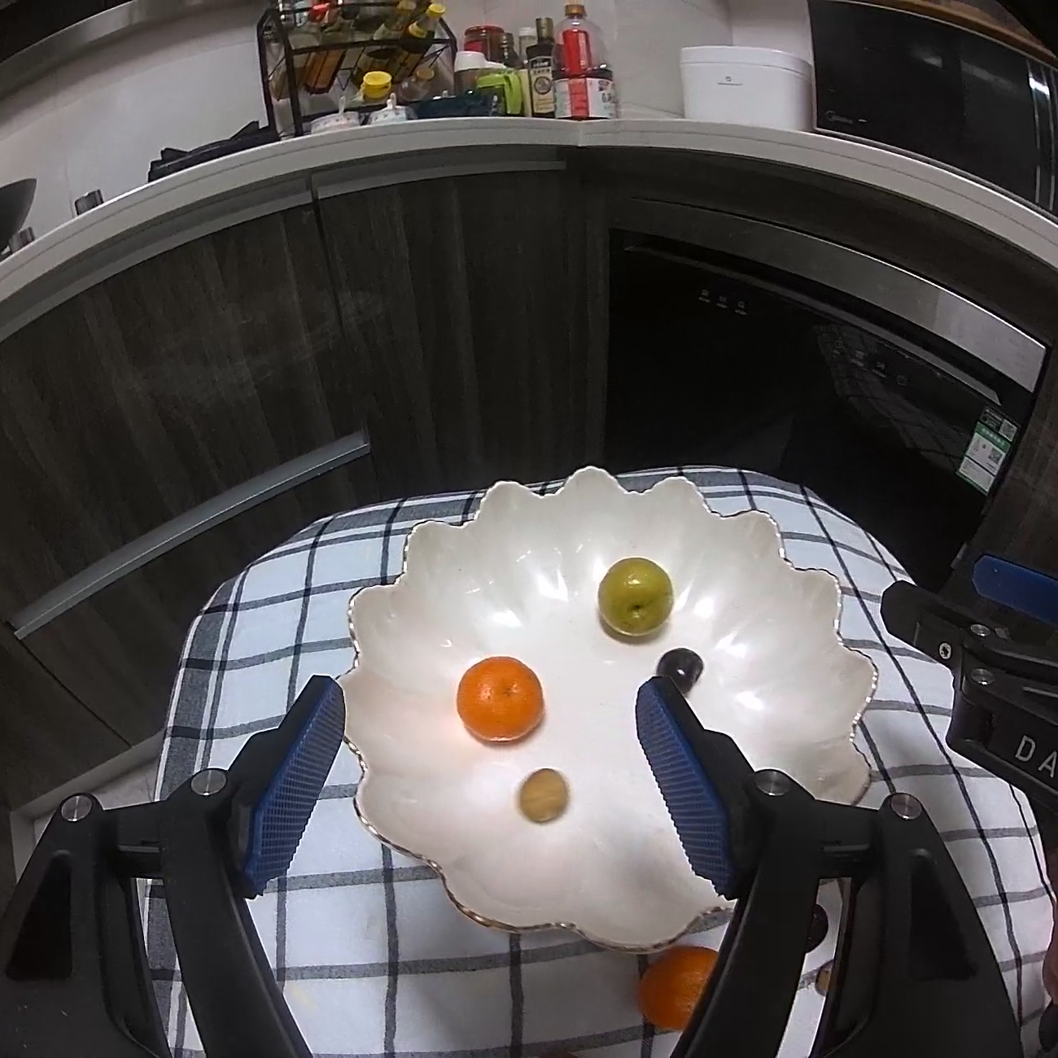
Operator: Before I pick it up, is the mandarin wider than 7 centimeters?
Robot: no
Operator: Tell me which of the scalloped white bowl and the small tan fruit sits nearer to the lens.
Robot: the small tan fruit
Operator: Can you tell how far the mandarin is from the camera, in centimeters?
Robot: about 24.8 centimeters
Operator: How far does the green plum lie from the point of view of this shot, in centimeters?
Robot: about 28.4 centimeters
